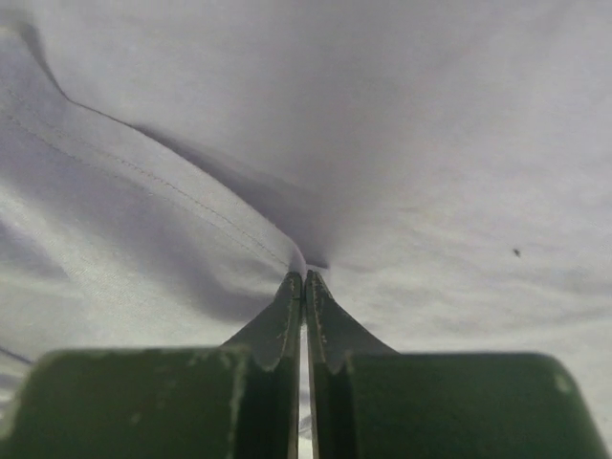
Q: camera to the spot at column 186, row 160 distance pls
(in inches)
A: 5 inches
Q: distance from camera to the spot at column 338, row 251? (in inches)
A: 6 inches
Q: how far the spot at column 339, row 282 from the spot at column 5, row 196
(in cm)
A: 13 centimetres
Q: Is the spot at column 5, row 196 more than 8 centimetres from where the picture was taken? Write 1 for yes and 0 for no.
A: 1
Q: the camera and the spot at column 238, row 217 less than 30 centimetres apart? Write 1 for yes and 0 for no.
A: 1
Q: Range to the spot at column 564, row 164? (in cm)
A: 13 centimetres
